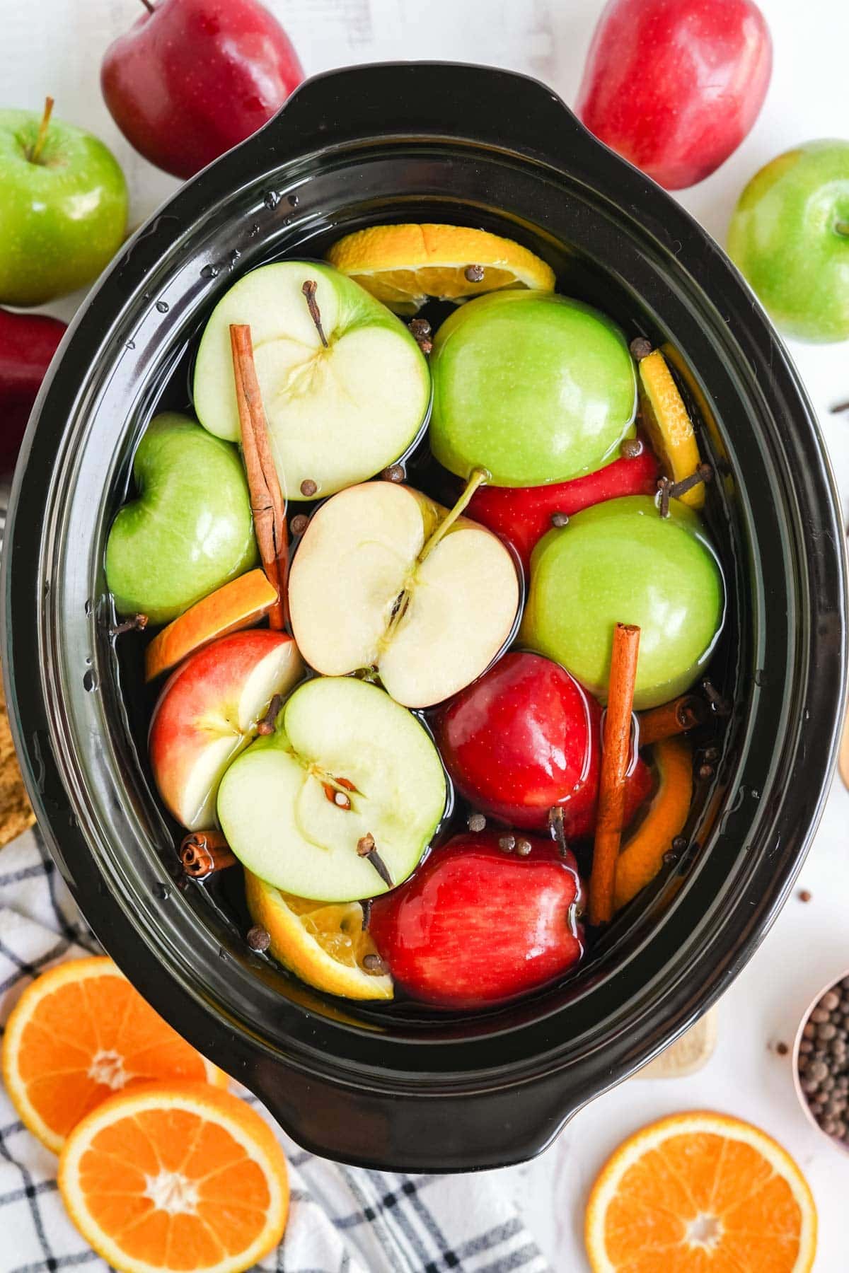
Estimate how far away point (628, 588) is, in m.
0.731
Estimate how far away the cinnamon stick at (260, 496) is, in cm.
72.8
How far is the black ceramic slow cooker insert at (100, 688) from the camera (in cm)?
70.4
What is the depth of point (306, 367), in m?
0.729
